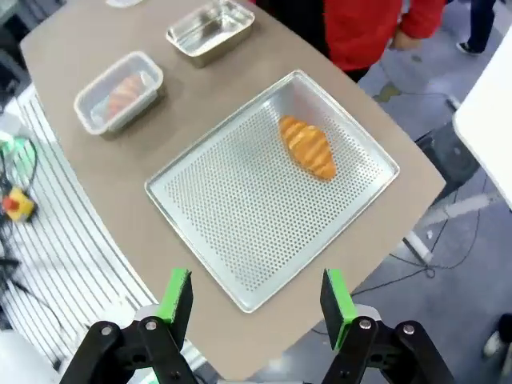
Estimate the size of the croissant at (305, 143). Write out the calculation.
Actual size ≈ 14.6 cm
Edge pixels: (280, 118), (335, 173)
Size in the image = sqrt((335 - 280)^2 + (173 - 118)^2) = 78 px
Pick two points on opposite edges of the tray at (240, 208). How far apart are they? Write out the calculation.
Actual size ≈ 31.0 cm
Edge pixels: (222, 121), (326, 246)
Size in the image = sqrt((326 - 222)^2 + (246 - 121)^2) = 163 px
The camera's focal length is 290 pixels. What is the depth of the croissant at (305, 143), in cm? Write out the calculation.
Depth = focal length * actual size / size in the image = 290 * 14.6 / 78 = 54.3 cm
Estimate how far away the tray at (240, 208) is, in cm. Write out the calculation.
Depth = focal length * actual size / size in the image = 290 * 31.0 / 163 = 55.2 cm
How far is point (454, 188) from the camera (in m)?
1.078
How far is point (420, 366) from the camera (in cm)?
7.0
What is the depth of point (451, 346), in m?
1.262
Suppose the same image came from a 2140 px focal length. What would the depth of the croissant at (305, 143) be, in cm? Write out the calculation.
Depth = focal length * actual size / size in the image = 2140 * 14.6 / 78 = 400.6 cm
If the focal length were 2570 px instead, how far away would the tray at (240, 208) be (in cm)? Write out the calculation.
Depth = focal length * actual size / size in the image = 2570 * 31.0 / 163 = 488.8 cm
